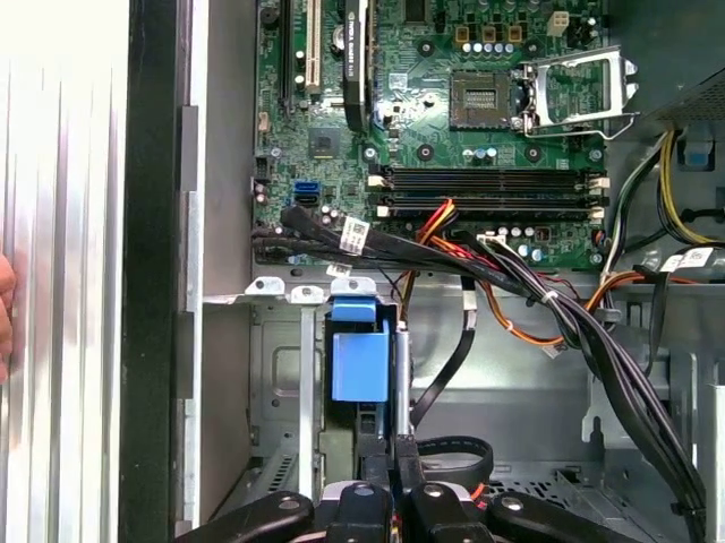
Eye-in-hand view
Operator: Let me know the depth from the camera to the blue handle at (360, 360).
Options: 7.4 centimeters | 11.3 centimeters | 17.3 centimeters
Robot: 17.3 centimeters
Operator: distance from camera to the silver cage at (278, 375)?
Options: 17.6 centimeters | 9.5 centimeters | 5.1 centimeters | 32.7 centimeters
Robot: 32.7 centimeters
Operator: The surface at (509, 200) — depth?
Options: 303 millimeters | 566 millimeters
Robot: 303 millimeters
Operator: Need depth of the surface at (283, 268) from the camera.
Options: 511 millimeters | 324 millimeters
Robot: 324 millimeters
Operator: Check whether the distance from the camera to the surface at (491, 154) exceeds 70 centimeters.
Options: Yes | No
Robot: No
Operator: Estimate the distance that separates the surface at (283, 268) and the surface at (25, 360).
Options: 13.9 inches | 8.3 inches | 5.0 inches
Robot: 8.3 inches
